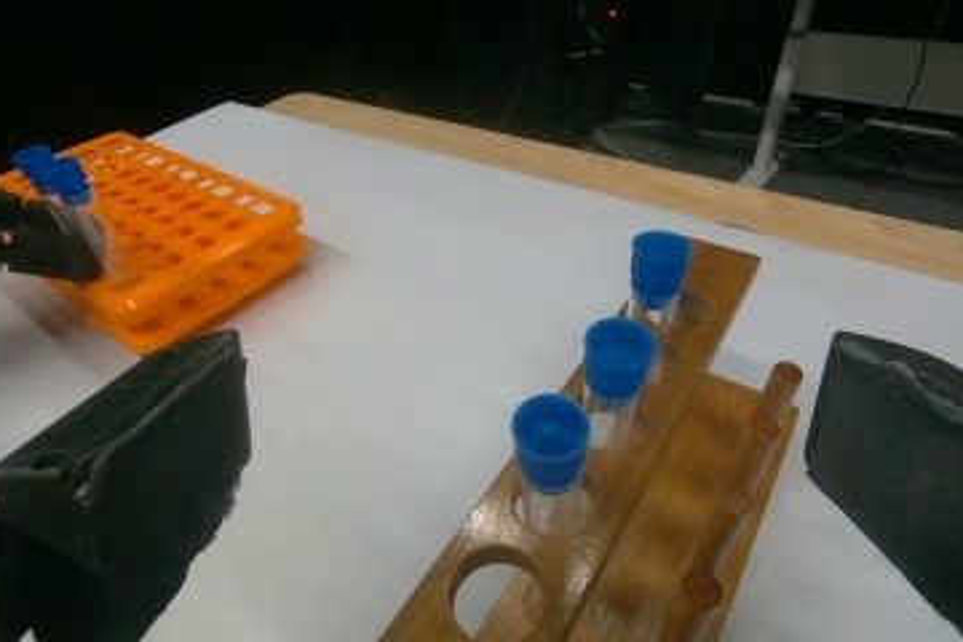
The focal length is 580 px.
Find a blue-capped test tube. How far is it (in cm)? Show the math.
Location: (549, 421)
Opposite edges: (520, 465), (581, 465)
Size in the image = 581 - 520 = 61 px
Physical size ~ 1.3 cm
Distance from the camera = focal length * physical size / size in the image = 580 * 1.3 / 61 = 12.4 cm
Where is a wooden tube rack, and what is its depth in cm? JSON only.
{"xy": [568, 605], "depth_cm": 13.2}
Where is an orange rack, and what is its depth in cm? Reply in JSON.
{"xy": [207, 231], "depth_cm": 34.7}
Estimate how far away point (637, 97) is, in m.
2.15
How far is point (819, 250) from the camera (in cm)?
36.3
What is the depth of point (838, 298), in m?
0.33
